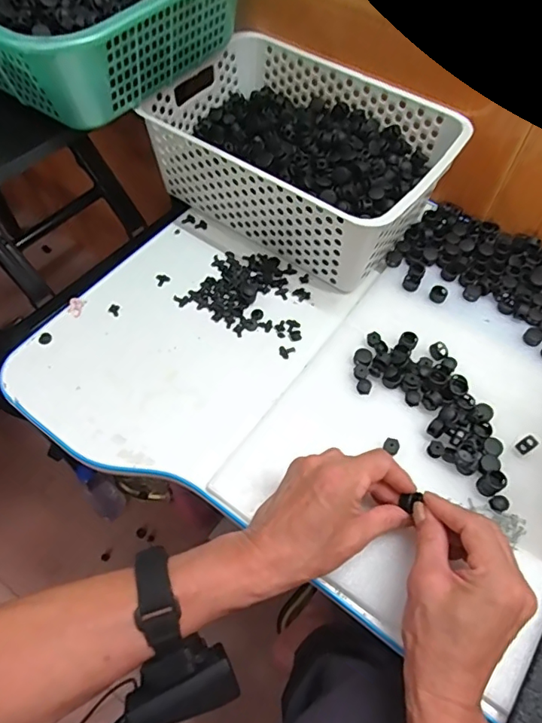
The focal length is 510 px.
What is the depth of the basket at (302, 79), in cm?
56.9
